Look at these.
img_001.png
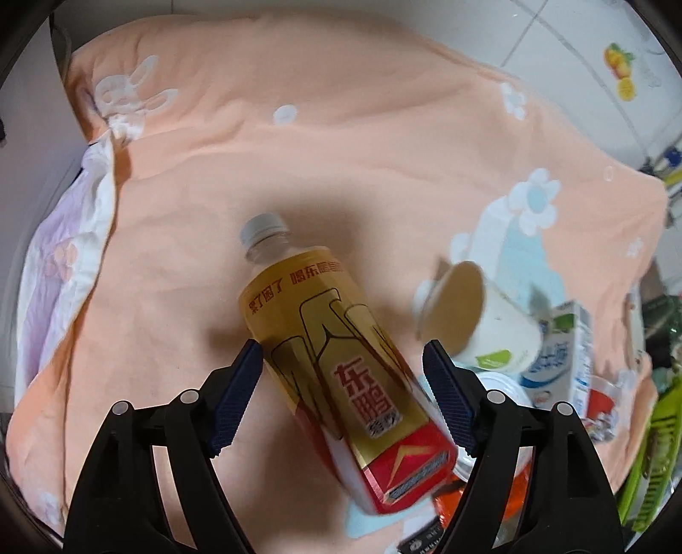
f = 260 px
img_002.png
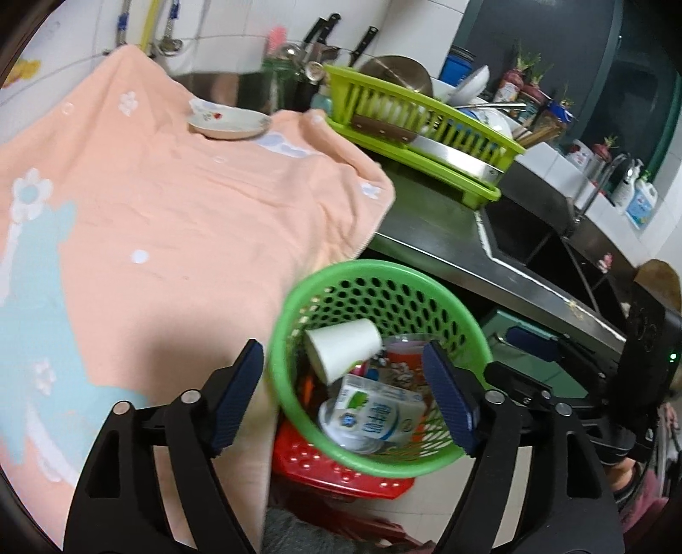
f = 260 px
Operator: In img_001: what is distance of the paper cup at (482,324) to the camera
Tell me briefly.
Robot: It's about 13.6 centimetres away.
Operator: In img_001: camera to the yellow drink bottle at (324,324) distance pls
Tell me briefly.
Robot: It's about 11.4 centimetres away.
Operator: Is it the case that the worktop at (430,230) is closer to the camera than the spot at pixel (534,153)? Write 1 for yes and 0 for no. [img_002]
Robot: 1
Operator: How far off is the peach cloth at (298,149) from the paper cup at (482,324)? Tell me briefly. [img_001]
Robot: About 20.5 centimetres, straight-line.
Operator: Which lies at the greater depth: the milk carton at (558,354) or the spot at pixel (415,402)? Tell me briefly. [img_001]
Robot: The milk carton at (558,354).
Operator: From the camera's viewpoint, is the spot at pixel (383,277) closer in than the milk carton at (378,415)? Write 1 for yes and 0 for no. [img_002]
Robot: 0
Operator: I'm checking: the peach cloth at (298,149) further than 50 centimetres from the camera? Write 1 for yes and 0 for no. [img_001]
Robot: 0
